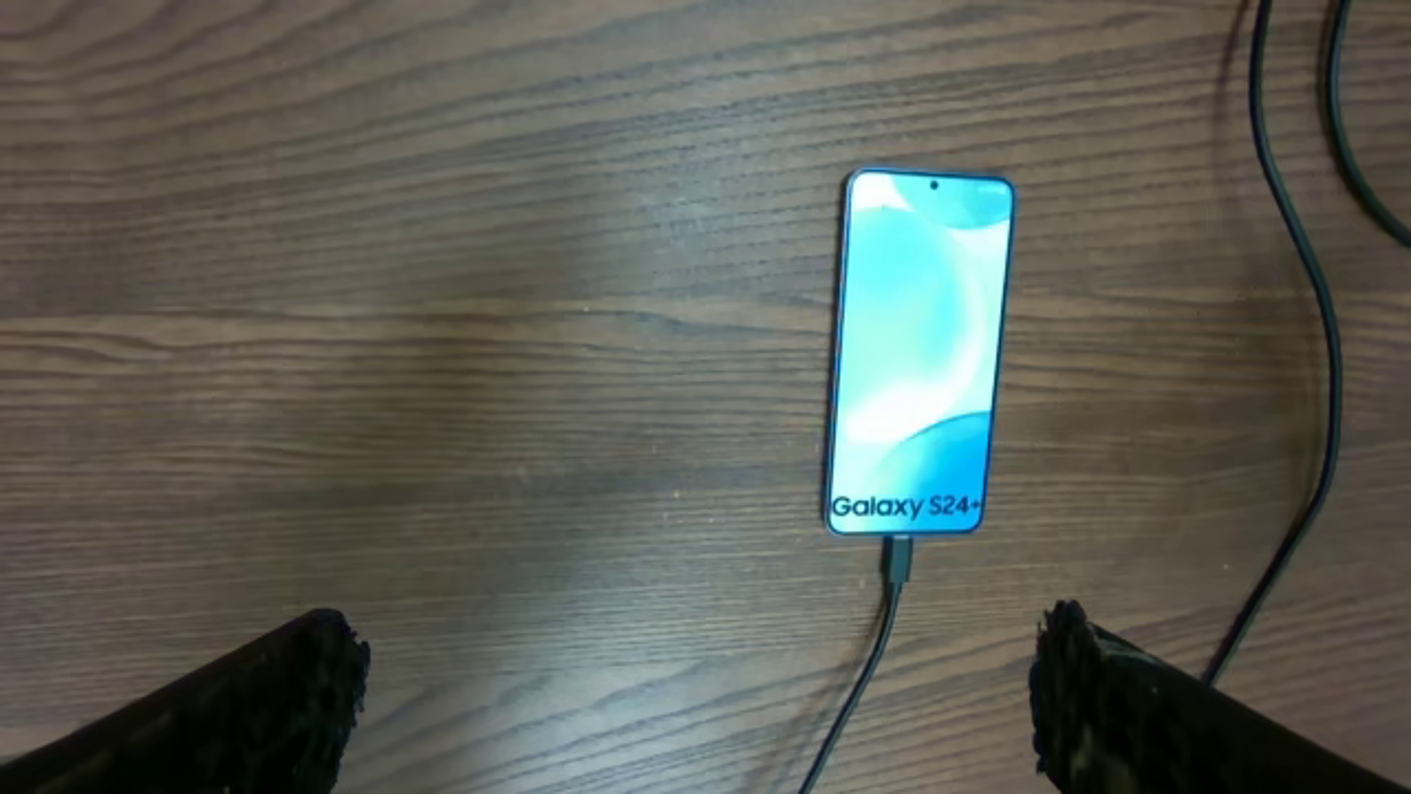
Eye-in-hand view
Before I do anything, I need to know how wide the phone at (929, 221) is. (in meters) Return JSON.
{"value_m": 0.074}
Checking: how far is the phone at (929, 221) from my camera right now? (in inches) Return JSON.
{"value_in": 11.8}
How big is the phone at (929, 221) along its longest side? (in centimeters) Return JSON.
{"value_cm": 15.7}
